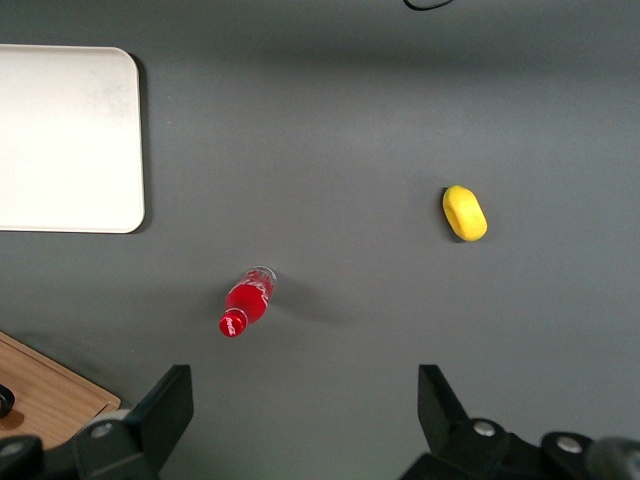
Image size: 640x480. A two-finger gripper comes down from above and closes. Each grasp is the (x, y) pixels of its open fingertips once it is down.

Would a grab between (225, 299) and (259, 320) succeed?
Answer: Yes

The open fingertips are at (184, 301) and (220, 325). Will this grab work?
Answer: No

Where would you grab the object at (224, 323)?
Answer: [[219, 305], [255, 327]]

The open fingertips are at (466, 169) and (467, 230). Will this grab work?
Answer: No

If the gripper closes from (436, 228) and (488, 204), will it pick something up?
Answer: Yes

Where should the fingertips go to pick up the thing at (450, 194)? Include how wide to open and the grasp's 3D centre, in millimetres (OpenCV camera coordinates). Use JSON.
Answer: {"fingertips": [[436, 205], [488, 224]], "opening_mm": 85, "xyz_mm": [206, -38, 574]}

